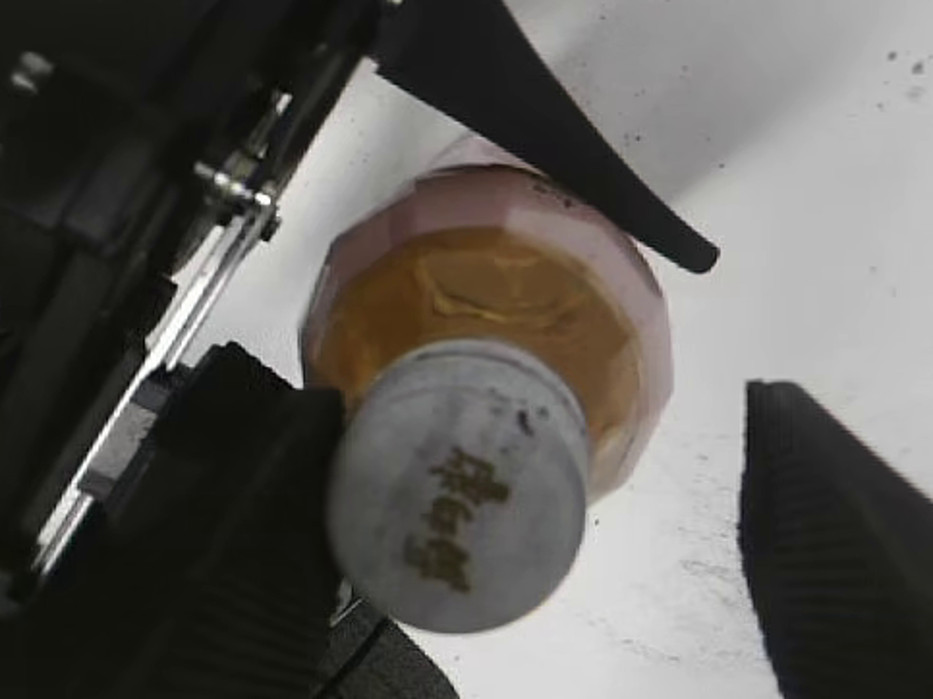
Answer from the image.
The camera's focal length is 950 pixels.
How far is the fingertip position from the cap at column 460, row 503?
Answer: 20 mm
